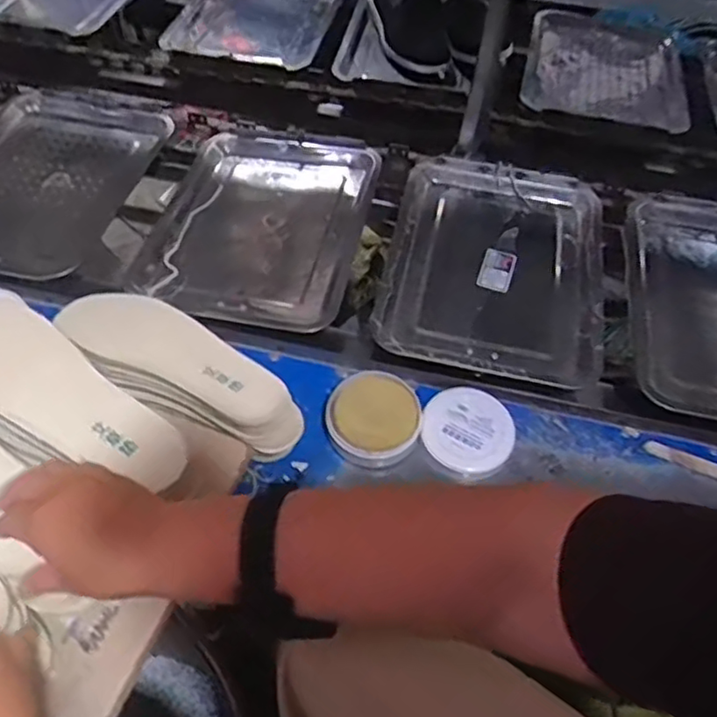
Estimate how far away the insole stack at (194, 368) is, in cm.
67.4
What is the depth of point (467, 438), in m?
0.713
